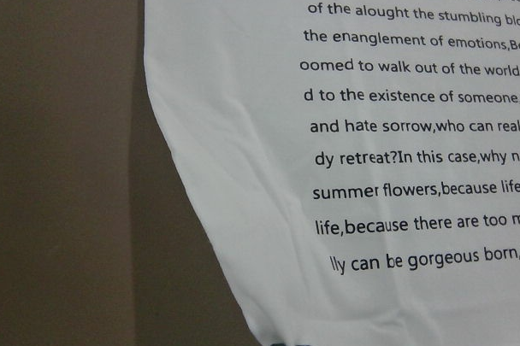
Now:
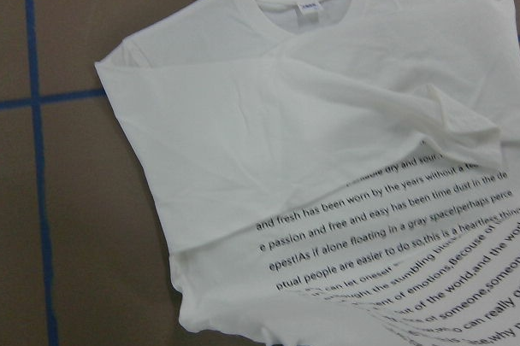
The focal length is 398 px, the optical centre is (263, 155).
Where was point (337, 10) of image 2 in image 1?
out of view
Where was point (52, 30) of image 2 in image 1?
out of view
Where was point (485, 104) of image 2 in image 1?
out of view
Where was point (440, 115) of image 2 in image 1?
out of view
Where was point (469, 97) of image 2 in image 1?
out of view
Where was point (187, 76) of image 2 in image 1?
out of view
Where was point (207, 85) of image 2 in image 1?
out of view
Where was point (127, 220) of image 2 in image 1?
out of view
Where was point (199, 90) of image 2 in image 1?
out of view
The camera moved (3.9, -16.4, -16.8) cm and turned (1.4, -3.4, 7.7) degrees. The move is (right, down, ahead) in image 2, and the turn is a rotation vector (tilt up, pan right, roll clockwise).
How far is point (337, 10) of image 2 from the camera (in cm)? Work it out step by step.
In image 1: out of view, so can't triangulate
Depth ≈ 53.9 cm
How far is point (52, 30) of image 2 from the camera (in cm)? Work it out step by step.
In image 1: out of view, so can't triangulate
Depth ≈ 49.6 cm
